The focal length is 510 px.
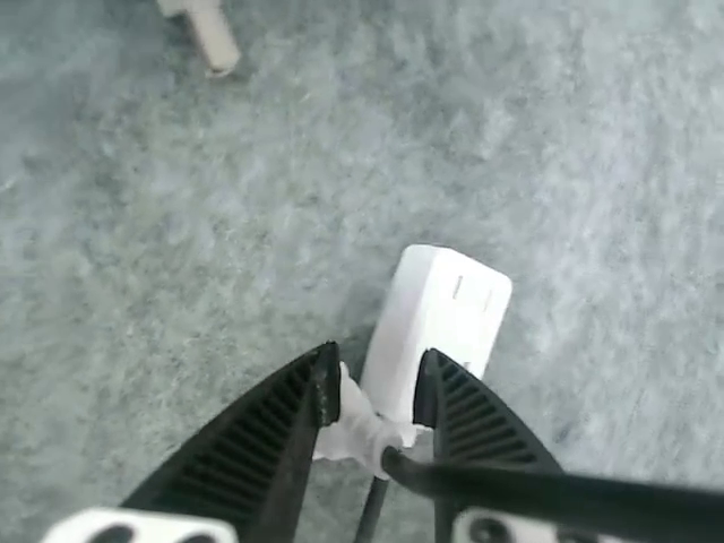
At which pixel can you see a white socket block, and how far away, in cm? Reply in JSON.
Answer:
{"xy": [447, 307], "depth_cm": 14.2}

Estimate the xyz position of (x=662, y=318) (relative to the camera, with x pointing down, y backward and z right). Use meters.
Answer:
(0.018, -0.200, 0.113)

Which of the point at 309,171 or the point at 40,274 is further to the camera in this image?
the point at 309,171

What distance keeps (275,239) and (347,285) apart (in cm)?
2.5

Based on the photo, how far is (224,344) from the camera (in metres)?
0.133

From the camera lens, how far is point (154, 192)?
12.0 centimetres

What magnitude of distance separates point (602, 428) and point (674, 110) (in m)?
0.121

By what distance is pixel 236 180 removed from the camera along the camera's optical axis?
12.7 centimetres

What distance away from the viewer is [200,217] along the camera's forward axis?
0.410 feet

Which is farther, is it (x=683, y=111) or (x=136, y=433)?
(x=683, y=111)

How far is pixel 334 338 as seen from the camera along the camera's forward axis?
146 millimetres

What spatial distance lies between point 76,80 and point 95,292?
47 millimetres

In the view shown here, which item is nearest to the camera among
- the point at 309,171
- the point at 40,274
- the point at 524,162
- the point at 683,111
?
the point at 40,274

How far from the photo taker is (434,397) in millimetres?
109

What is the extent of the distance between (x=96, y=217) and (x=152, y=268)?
16 mm

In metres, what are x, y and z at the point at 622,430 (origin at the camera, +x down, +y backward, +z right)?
(0.063, -0.203, 0.099)

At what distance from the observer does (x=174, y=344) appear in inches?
5.04

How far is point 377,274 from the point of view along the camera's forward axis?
0.482 feet
